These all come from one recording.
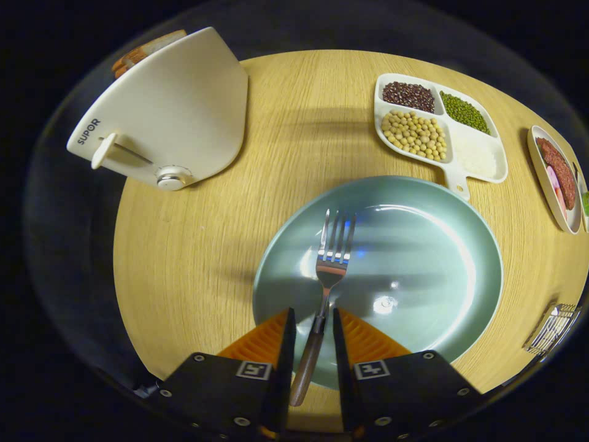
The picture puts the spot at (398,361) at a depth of 0.055 m.
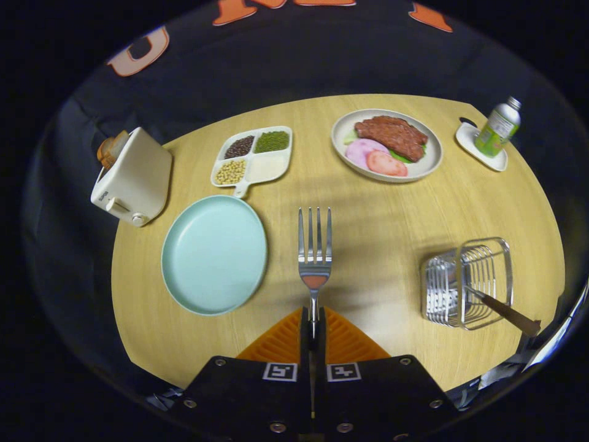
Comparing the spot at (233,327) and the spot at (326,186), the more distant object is the spot at (326,186).
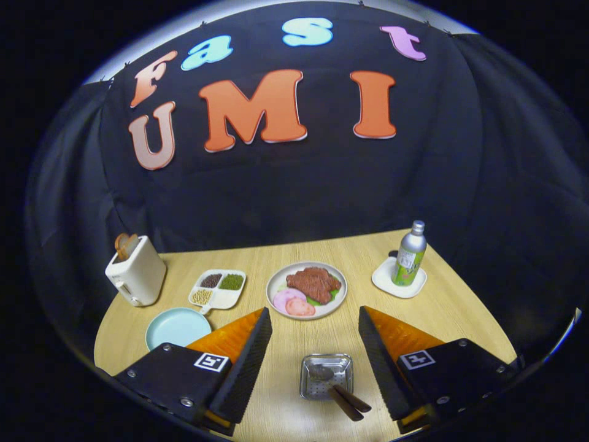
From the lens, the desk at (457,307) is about 0.325 m away.
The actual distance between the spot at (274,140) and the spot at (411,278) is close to 0.622 m.
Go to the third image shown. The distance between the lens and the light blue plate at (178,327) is 0.384 m.
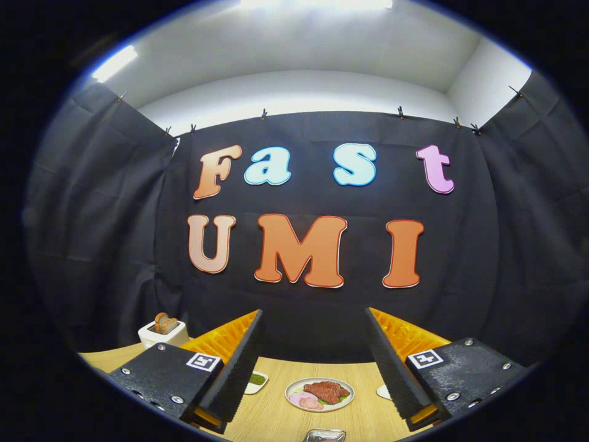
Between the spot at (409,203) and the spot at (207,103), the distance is 1.636 m.
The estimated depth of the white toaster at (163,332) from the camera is 0.451 m.
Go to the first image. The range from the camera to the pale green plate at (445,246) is 0.132 m.
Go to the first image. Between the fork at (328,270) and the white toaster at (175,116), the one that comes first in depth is the white toaster.
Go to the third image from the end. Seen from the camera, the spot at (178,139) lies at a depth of 0.554 m.
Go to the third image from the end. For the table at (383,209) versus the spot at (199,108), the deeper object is the spot at (199,108).
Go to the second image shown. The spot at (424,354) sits 0.169 m from the camera.
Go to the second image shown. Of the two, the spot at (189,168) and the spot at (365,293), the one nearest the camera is the spot at (365,293).
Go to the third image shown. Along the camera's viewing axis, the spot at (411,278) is 0.422 m out.
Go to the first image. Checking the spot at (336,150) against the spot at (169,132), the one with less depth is the spot at (169,132).
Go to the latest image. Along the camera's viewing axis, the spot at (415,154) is 0.761 m out.
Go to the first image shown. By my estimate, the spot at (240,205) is 0.196 m from the camera.
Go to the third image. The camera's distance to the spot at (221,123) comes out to 0.589 m.
